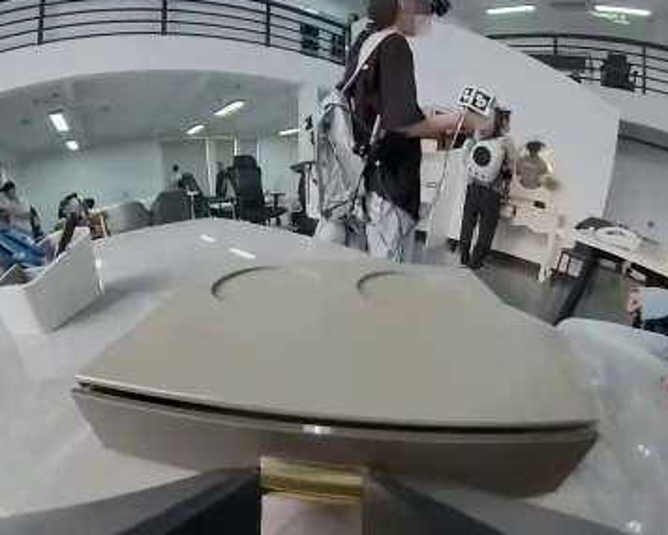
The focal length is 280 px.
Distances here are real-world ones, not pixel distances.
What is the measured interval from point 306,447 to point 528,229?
382.7cm

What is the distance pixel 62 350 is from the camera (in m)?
0.187

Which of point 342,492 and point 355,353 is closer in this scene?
point 342,492

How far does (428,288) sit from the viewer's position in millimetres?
174

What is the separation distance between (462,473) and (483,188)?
3474 millimetres

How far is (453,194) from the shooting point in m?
3.732

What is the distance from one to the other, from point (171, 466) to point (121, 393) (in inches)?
1.63

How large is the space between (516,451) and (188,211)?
3269 millimetres

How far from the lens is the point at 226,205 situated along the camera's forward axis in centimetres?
352.4

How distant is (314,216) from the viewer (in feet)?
13.434

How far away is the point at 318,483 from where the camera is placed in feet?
0.259

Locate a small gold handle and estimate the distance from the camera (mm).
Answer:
[312, 481], 79 mm

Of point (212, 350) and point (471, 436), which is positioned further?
point (212, 350)

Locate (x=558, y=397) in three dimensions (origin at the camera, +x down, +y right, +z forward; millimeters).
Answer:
(51, 99, 96)

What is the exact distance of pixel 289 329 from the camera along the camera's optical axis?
12.7 centimetres

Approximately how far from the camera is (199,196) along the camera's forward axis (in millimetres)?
3065

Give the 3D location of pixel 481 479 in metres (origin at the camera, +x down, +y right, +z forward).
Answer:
(0.082, 0.062, 0.086)

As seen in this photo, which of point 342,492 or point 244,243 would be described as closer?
point 342,492
